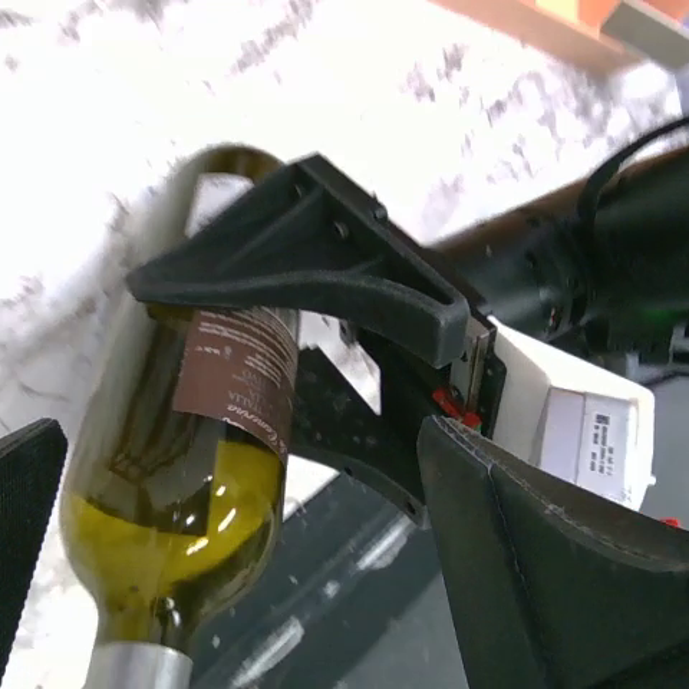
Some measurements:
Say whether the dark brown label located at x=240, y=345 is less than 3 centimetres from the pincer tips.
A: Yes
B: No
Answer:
B
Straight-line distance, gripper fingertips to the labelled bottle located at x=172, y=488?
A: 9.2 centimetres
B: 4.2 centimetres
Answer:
B
